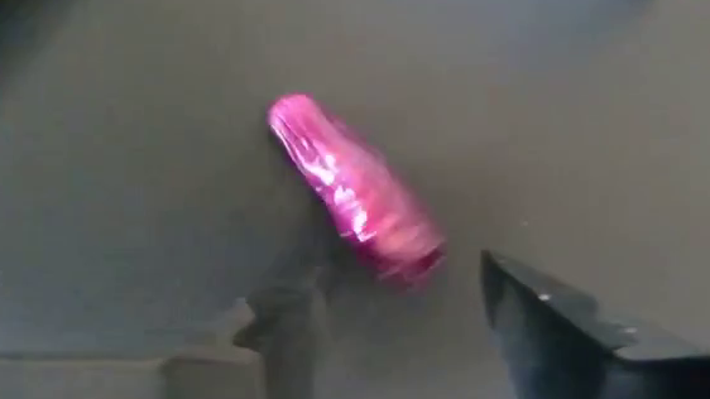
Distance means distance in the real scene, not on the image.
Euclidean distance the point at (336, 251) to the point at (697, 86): 151 millimetres
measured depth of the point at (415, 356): 122 millimetres
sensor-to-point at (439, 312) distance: 123 millimetres
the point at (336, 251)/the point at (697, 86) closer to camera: the point at (336, 251)
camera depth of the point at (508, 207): 128 millimetres
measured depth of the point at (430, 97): 120 millimetres
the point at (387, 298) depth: 119 millimetres
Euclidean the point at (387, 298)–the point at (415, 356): 20 millimetres
